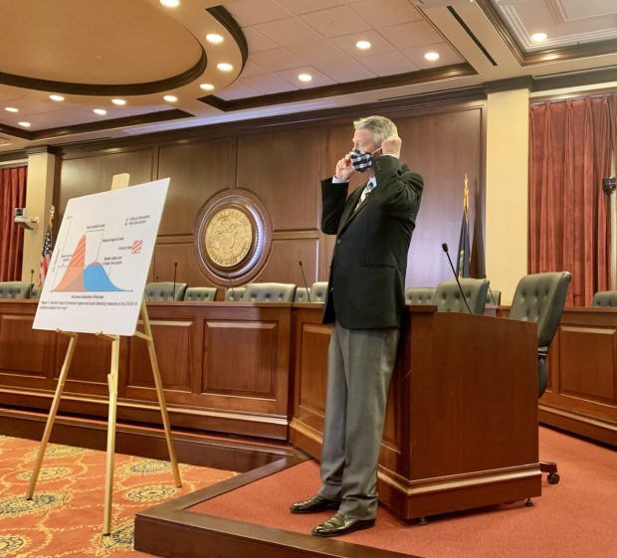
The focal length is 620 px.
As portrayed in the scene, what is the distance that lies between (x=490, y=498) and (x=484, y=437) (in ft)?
0.69

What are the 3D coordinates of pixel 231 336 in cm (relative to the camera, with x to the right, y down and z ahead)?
(-44, 33, 354)

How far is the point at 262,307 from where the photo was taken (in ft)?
11.2

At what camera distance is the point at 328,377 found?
7.27 ft

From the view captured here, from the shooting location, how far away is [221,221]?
313 inches

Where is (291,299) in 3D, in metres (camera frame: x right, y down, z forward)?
(-0.13, 0.16, 4.80)

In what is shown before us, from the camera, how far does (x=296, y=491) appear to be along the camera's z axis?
2430 millimetres

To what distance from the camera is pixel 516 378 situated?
2.37 metres

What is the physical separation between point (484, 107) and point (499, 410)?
4957mm

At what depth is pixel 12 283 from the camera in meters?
6.37

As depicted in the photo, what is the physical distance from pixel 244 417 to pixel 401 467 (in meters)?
1.47

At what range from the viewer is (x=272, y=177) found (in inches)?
304

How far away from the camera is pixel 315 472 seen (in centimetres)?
272

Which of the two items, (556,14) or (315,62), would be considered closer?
(556,14)

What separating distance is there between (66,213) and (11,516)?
126 centimetres

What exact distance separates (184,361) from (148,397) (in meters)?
0.35

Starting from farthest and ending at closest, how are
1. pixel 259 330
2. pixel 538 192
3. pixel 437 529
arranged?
pixel 538 192 → pixel 259 330 → pixel 437 529

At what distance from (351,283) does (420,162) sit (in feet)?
16.7

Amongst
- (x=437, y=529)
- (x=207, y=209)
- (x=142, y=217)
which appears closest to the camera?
(x=437, y=529)

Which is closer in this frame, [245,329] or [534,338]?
[534,338]

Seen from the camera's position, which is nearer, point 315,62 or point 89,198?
point 89,198

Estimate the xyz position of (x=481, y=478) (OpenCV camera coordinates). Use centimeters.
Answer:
(61, 70, 218)

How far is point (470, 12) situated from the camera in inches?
195
